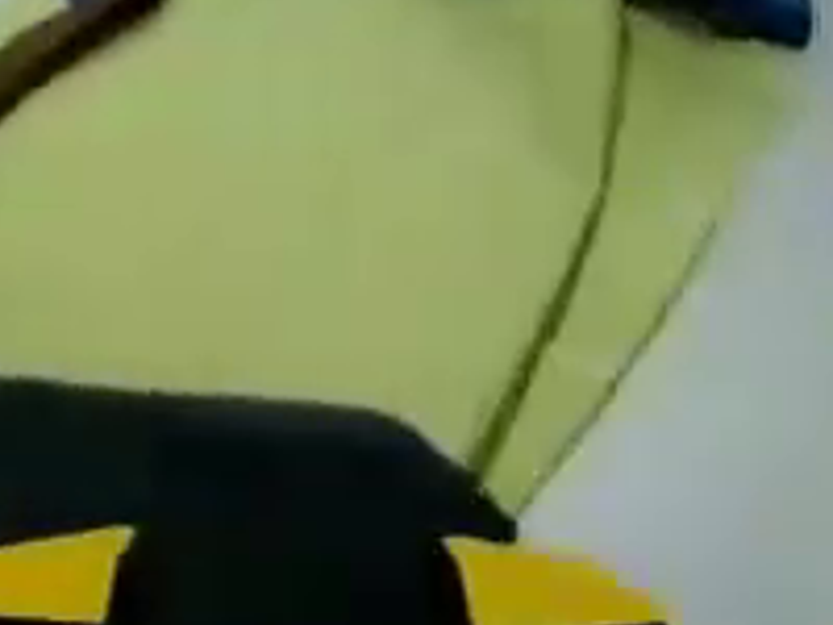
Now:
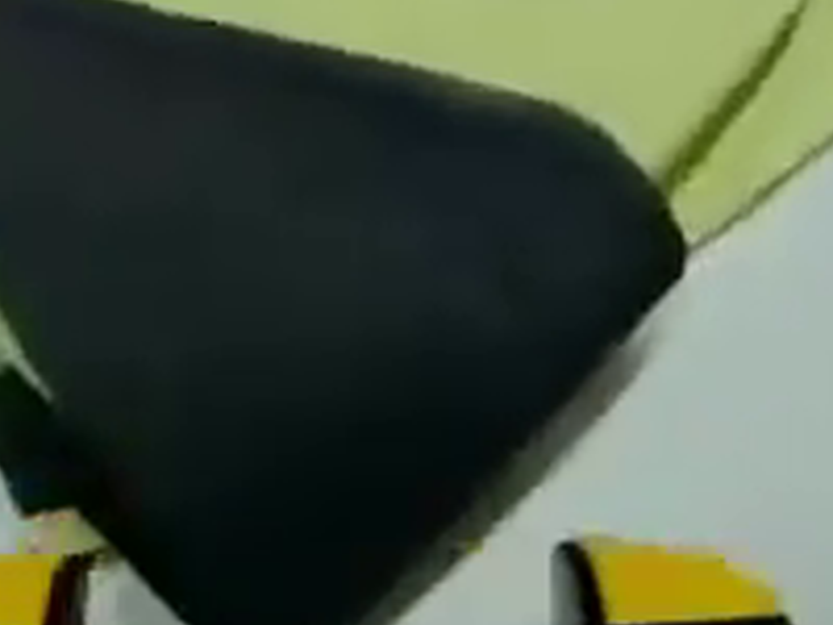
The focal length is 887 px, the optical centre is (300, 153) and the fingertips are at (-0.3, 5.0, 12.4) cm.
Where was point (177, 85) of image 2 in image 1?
[2, 455]
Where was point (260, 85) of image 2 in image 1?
[77, 442]
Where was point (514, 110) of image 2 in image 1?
[326, 428]
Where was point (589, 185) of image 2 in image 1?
[396, 484]
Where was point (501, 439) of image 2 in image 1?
out of view
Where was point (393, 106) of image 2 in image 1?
[202, 443]
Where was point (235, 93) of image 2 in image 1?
[57, 455]
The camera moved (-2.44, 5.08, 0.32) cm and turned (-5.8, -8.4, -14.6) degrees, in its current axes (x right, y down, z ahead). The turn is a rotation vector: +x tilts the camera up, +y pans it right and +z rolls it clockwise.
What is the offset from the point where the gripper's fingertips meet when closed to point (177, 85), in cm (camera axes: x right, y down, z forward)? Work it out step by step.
Same point in image 1: (2, 455)
Lens distortion: too large to triangulate
Depth by eye ≈ 19.4 cm
Right of the camera = (x − centre x) × depth / focal length = (177 − 300) × 19.4 / 887 = -2.7 cm
Down from the camera = (y − centre y) × depth / focal length = (85 − 153) × 19.4 / 887 = -1.5 cm
Offset = (right, down, depth) − fingertips = (-2.7, -1.5, 19.4) − (-0.3, 5.0, 12.4) = (-2.4, -6.5, 7.0) cm
Between the fingers? no
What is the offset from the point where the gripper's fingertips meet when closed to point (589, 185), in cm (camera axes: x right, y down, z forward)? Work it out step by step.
Same point in image 1: (396, 484)
Lens distortion: too large to triangulate
Depth by eye ≈ 16.0 cm
Right of the camera ≈ 5.4 cm
Down from the camera ≈ 0.6 cm
Offset = (right, down, depth) − fingertips = (5.4, 0.6, 16.0) − (-0.3, 5.0, 12.4) = (5.7, -4.4, 3.6) cm
Between the fingers? no
